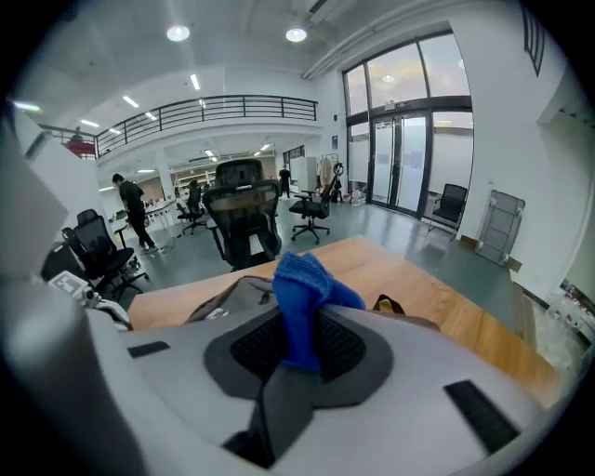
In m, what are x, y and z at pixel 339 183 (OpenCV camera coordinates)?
(1.337, -1.601, 4.305)

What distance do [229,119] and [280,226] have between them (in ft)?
12.005

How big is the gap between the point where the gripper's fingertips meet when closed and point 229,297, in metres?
0.248

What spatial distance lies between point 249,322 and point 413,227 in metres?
3.411

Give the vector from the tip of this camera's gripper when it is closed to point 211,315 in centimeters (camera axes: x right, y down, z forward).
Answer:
(-17.1, 11.6, 13.0)

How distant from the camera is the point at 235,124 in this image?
3.346 m

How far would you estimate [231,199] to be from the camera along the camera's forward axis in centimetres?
84.3

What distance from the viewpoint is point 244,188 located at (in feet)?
2.649

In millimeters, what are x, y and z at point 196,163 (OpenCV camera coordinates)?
(-3799, -2611, 4245)

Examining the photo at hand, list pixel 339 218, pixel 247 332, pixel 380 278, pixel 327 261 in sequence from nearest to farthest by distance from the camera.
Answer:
pixel 247 332, pixel 380 278, pixel 327 261, pixel 339 218

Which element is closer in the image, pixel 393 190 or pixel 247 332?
pixel 247 332

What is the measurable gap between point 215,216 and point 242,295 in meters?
0.787

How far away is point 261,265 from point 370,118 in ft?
15.328

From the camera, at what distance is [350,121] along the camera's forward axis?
361.8cm

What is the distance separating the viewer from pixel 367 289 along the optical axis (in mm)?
361

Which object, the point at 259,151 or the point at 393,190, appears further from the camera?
the point at 259,151

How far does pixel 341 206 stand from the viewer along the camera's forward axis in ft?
12.640

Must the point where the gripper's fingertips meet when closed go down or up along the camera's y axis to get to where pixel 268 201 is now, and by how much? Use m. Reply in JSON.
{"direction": "up", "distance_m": 0.286}

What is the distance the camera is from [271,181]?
921 mm

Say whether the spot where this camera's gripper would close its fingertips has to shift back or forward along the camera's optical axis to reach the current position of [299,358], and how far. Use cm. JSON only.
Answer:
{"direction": "back", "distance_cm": 2.5}

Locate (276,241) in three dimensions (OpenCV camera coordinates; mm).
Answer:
(-189, 71, 1203)

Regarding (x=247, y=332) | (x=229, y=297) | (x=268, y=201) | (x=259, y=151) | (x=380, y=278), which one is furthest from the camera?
(x=259, y=151)

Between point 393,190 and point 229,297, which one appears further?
point 393,190

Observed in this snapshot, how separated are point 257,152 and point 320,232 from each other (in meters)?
4.538

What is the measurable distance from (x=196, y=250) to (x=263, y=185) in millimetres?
2166

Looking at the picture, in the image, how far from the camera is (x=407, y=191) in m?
2.847

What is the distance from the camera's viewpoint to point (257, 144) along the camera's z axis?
4.766m
